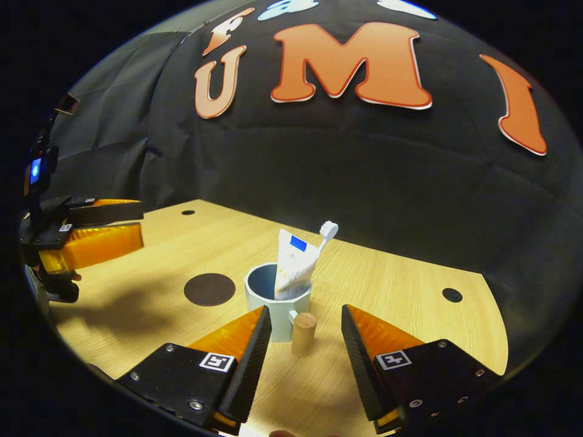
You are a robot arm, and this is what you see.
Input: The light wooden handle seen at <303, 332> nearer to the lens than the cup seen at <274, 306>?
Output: Yes
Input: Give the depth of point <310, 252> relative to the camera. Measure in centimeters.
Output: 16.2 centimeters
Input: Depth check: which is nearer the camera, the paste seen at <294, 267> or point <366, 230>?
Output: The paste seen at <294, 267>
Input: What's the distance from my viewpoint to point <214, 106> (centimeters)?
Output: 52.2 centimeters
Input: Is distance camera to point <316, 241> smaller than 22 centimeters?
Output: No
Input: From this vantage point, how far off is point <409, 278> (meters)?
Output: 0.359 meters
